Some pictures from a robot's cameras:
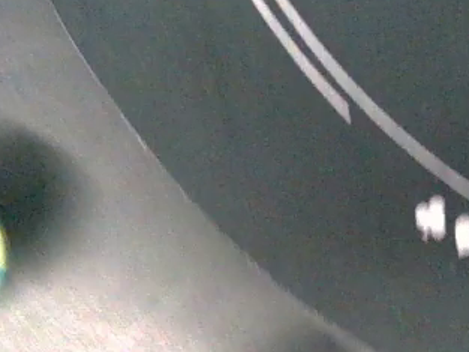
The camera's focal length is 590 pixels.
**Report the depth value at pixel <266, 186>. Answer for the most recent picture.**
156 mm.

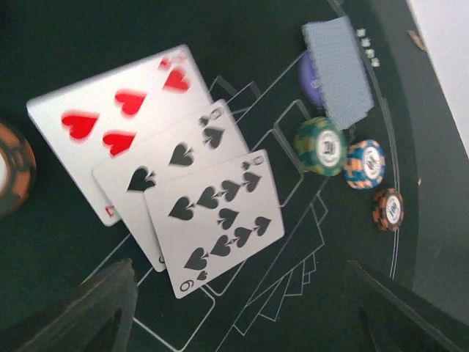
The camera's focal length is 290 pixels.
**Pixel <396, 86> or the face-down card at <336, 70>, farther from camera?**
Pixel <396, 86>.

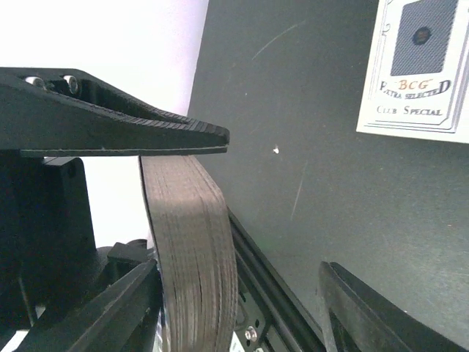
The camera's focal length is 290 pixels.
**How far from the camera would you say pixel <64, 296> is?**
117 mm.

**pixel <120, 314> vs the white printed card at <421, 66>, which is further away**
The white printed card at <421, 66>.

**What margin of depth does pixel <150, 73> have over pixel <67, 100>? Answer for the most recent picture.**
433 mm.

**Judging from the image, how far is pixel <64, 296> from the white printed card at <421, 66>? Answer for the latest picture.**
211 mm.

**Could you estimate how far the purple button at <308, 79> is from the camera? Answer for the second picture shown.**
214 mm.

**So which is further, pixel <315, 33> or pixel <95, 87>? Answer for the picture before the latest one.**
Pixel <315, 33>.

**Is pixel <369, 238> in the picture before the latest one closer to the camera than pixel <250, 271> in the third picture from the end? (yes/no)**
No.

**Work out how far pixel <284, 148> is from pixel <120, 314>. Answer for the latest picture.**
243 mm.

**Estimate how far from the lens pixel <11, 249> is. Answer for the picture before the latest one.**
113 mm.

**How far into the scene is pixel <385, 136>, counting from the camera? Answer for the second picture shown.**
285 mm.

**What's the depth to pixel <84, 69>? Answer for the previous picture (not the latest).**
130 mm.

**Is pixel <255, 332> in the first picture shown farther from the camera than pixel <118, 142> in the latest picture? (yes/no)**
Yes.

